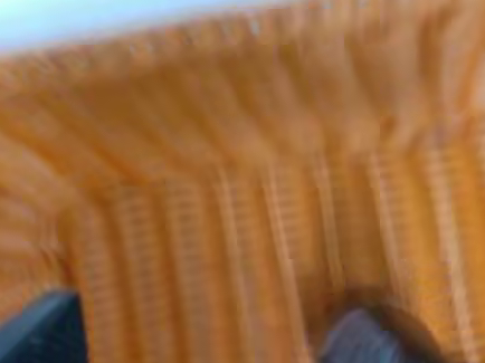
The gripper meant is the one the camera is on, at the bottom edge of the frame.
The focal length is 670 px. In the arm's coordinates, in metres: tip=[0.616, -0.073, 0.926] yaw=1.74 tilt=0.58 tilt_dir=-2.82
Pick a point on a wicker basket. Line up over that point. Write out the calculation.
Wicker basket: at (308, 182)
Going straight down, the gripper lands at: (357, 316)
Offset right in the image ≈ -0.020 m
Offset up in the image ≈ 0.056 m
Image right, in the arm's axes = (cos(yaw), sin(yaw)) = (cos(1.74), sin(1.74)) = (-0.168, 0.986)
Image up, in the arm's axes = (-sin(yaw), cos(yaw)) = (-0.986, -0.168)
Move = offset right × image right + offset up × image up = -0.020 × (-0.168, 0.986) + 0.056 × (-0.986, -0.168) = (-0.052, -0.029) m
New position = tip + move = (0.616, -0.073) + (-0.052, -0.029) = (0.564, -0.102) m
Length of the move = √((-0.052)² + (-0.029)²) = 0.060 m
Already lined up (within 0.02 m)? 0.060 ≥ 0.02, so no
